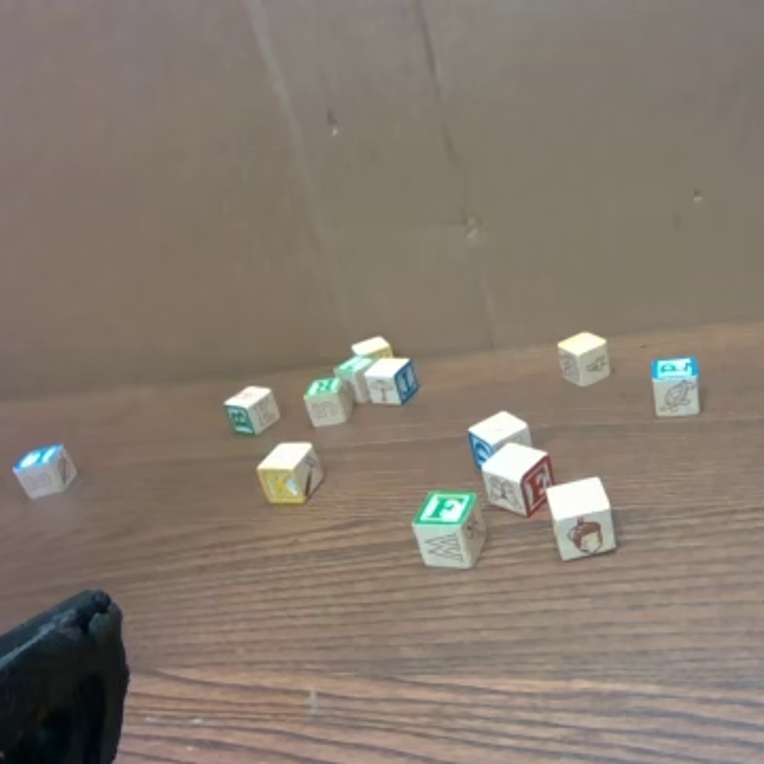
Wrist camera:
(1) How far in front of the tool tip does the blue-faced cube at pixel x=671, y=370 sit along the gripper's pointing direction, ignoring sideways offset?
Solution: 36.8 centimeters.
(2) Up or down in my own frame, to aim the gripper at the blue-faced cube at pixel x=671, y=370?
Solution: Down.
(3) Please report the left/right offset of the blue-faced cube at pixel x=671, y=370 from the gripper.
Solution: 12.8 centimeters to the right.
